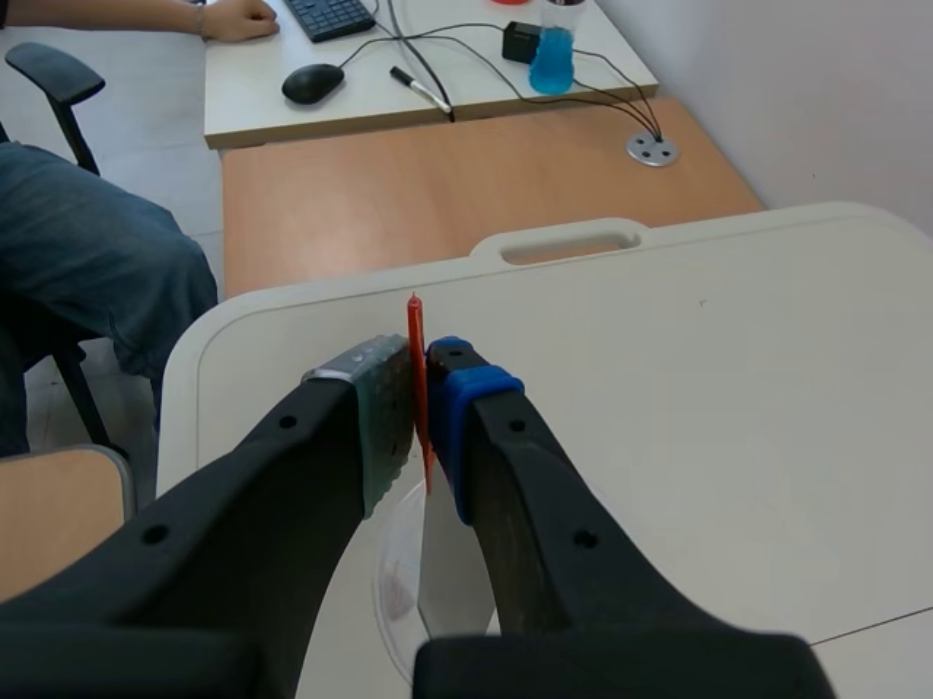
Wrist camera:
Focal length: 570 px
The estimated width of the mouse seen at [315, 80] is 5.5 cm.
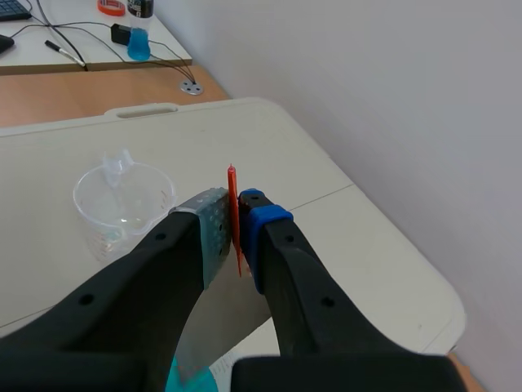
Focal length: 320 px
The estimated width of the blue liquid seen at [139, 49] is 5.7 cm.
